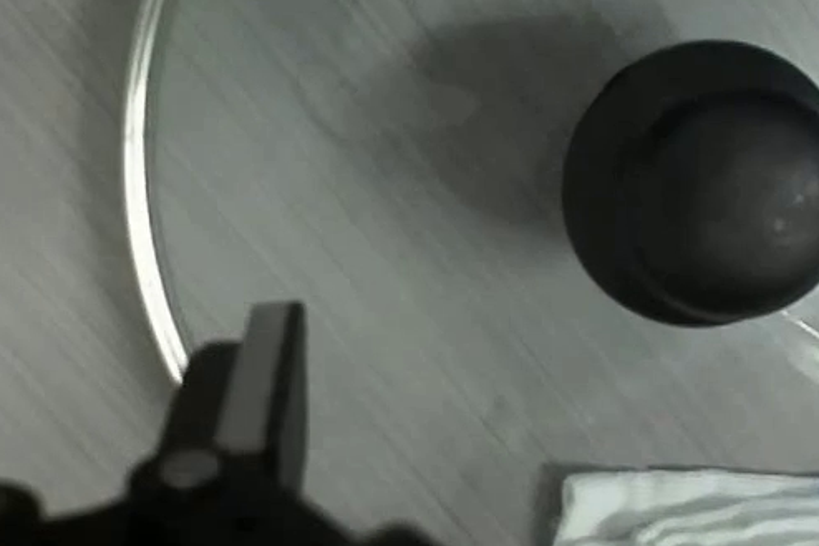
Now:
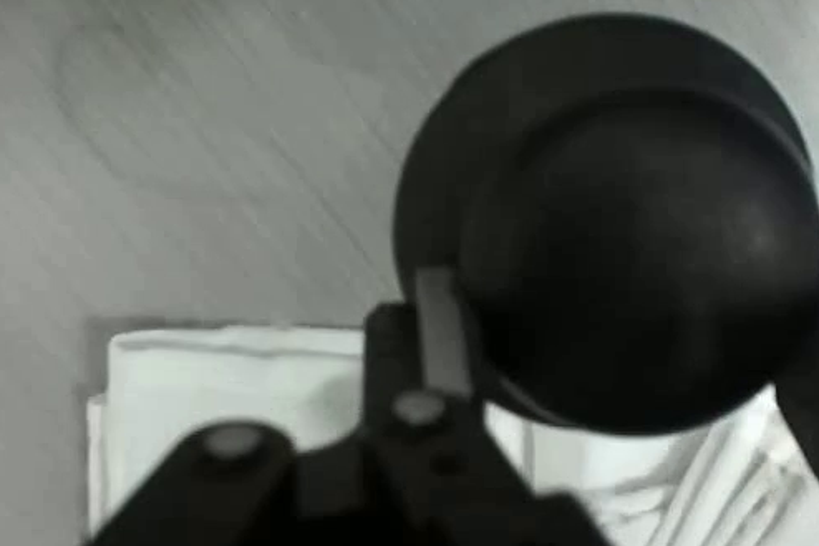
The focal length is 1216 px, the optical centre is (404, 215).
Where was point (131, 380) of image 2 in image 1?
out of view
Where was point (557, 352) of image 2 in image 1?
moved
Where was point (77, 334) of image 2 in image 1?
out of view
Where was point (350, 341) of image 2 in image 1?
out of view
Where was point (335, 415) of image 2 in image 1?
out of view
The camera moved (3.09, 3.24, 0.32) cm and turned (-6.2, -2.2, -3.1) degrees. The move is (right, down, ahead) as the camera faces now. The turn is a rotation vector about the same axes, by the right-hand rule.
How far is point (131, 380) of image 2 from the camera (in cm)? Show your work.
Match in image 1: out of view, so can't triangulate
Estimated depth ≈ 32.0 cm
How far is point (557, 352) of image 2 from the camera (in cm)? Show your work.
Match in image 1: it moved, so can't triangulate
Estimated depth ≈ 15.8 cm
